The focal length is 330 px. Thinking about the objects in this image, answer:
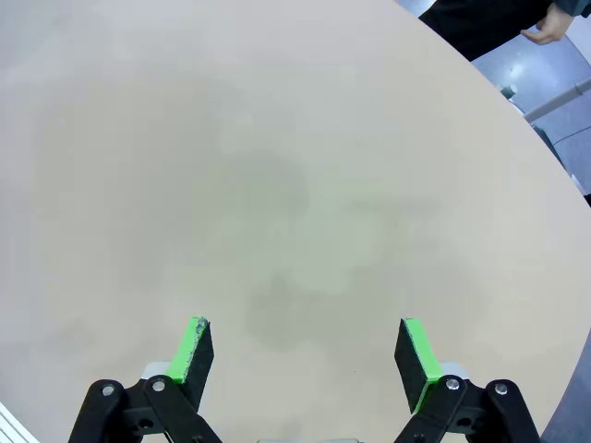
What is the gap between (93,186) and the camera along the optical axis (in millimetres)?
236

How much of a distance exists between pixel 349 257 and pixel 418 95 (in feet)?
0.580

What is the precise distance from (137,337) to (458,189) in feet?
1.012

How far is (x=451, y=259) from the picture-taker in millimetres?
281

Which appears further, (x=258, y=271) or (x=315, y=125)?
(x=315, y=125)

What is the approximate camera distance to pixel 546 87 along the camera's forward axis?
149.6 centimetres

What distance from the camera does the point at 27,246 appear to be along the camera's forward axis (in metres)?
0.219

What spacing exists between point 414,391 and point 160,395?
85 mm

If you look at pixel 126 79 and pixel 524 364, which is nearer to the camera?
pixel 126 79

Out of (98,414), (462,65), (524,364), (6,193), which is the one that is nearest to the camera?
(98,414)

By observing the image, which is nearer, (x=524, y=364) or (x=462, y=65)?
(x=524, y=364)

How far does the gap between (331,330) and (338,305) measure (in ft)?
0.068

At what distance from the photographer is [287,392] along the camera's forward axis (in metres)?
0.242

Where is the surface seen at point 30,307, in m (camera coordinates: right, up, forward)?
(-0.223, -0.068, 0.213)

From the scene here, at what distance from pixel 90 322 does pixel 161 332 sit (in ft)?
0.200

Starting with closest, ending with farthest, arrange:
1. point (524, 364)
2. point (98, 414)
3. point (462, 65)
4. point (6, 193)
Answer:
point (98, 414), point (6, 193), point (524, 364), point (462, 65)

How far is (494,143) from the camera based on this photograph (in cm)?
31.0

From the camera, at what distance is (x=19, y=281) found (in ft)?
0.700

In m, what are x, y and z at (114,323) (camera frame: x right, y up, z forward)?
(-0.141, -0.075, 0.226)

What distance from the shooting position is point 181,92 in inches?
10.19

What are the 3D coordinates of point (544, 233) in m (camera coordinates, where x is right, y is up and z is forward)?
(0.284, -0.006, 0.310)

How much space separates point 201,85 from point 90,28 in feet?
0.496

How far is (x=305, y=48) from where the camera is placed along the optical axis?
28.5cm
